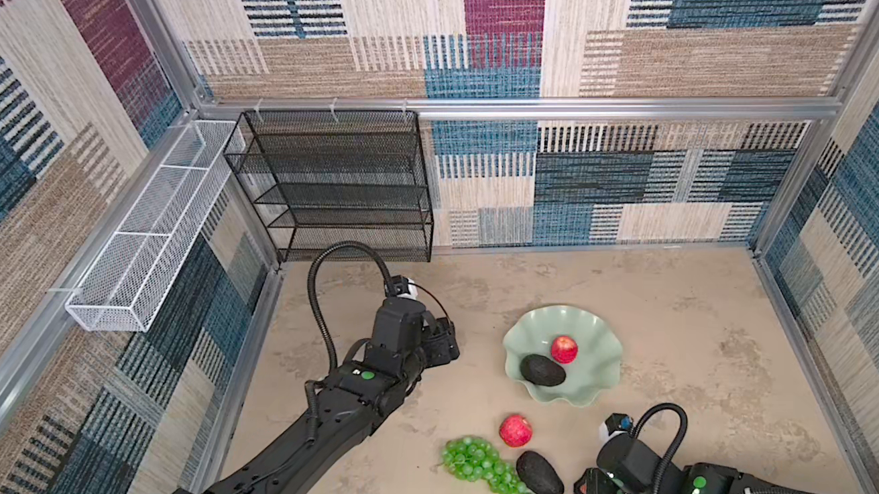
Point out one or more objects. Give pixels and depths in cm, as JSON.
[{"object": "black wire mesh shelf", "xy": [324, 185], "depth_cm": 112.1}, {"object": "white wire mesh basket", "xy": [122, 290], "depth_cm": 71.3}]
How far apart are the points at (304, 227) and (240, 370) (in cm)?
35.0
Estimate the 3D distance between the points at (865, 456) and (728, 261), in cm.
49.0
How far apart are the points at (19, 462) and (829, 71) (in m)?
1.375
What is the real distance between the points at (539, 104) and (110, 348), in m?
0.822
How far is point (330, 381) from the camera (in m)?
0.593
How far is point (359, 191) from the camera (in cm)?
114.1
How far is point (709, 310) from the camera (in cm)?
112.1
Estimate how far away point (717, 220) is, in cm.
122.2
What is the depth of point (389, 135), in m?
1.024
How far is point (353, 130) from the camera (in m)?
1.021
